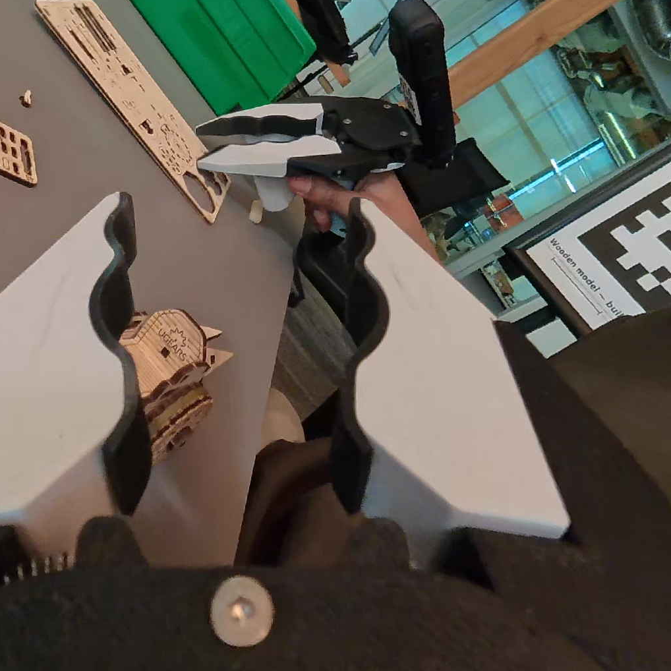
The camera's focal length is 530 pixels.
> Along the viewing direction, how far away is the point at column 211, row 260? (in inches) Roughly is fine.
12 in
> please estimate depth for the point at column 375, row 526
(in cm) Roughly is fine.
7 cm
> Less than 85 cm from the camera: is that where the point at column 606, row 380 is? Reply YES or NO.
YES
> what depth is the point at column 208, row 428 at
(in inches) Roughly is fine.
9 in
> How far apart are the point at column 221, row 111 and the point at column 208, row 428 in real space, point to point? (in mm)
344 mm
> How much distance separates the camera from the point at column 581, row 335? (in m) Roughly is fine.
0.82 m
